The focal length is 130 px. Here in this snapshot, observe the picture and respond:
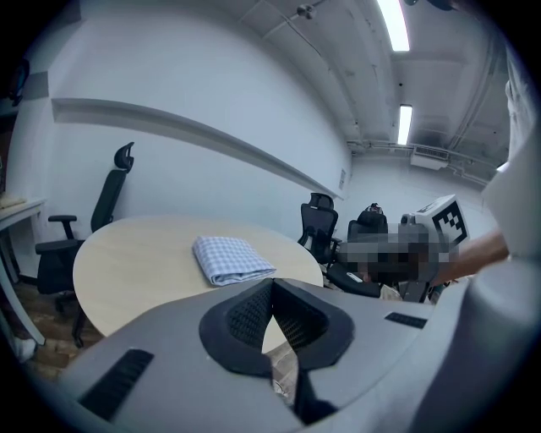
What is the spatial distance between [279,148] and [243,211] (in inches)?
36.21

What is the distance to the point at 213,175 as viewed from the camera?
1.189 metres

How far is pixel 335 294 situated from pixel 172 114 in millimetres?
1324

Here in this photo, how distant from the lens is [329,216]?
1284mm

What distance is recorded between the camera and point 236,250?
0.395 m

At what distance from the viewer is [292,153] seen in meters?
1.712

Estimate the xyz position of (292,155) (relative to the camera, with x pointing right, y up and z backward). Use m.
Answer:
(0.305, 0.876, -1.722)

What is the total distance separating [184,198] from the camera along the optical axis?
1.044m

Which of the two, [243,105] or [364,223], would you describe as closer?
[243,105]

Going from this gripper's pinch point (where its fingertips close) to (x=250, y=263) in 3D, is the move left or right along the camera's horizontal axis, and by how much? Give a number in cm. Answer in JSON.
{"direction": "left", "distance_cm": 7.0}

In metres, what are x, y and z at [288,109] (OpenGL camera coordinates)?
(0.234, 1.465, -1.451)

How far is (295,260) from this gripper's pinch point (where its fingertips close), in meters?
0.430

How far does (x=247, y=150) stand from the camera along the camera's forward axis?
1379 mm

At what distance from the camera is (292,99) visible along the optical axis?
145.1 centimetres

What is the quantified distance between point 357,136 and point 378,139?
65.9cm

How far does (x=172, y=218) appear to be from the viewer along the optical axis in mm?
666

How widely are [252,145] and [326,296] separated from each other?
145.7cm

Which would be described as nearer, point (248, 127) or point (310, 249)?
point (248, 127)

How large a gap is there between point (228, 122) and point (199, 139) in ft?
1.040

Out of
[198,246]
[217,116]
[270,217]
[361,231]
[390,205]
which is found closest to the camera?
[198,246]

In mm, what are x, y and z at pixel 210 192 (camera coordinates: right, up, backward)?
(-619, 239, -1206)

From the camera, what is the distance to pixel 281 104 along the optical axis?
1.349 metres

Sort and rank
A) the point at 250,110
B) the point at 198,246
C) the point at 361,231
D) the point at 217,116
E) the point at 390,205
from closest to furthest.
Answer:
the point at 198,246 → the point at 217,116 → the point at 250,110 → the point at 361,231 → the point at 390,205

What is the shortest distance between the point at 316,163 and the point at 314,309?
2.520 metres

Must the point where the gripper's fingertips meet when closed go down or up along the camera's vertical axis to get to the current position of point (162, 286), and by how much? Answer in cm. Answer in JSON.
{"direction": "down", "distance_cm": 10.0}

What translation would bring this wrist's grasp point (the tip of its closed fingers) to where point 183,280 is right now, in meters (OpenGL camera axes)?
(-0.218, -0.100, -0.140)

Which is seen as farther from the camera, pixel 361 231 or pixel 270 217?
pixel 270 217
